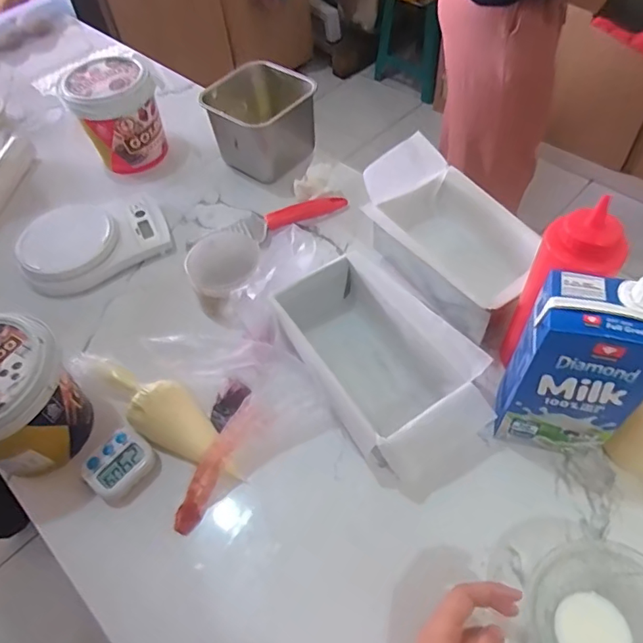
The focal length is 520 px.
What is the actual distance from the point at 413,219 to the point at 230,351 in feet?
0.988

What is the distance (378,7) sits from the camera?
2.011 meters

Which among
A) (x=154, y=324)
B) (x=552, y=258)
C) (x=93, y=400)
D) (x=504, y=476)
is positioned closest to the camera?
(x=552, y=258)

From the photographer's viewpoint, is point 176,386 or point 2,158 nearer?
point 176,386

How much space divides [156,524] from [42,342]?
0.648ft

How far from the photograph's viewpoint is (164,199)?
75.4cm

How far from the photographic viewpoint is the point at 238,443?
1.629 ft

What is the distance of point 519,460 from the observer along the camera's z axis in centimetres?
49.9

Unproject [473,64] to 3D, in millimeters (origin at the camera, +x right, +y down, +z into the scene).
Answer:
(360, -612, 1225)

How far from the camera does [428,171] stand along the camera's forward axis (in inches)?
24.94

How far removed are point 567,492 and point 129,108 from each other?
2.292 ft

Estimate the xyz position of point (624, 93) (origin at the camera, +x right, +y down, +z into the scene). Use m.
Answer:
(0.926, -0.695, 1.572)

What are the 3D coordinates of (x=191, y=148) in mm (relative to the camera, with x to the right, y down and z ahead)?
(-200, -267, 795)

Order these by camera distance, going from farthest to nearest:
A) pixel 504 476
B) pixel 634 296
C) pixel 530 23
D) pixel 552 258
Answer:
pixel 530 23 → pixel 504 476 → pixel 552 258 → pixel 634 296

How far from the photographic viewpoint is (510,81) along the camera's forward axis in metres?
1.211

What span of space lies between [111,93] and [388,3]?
166.7 centimetres

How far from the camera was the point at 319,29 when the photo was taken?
217.4 centimetres

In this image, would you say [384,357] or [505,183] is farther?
[505,183]

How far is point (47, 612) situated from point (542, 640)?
4.009 ft

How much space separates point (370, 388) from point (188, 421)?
19.9cm

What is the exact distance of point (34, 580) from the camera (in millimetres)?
1231

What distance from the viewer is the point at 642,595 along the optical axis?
397 millimetres

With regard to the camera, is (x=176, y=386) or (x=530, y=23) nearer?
(x=176, y=386)
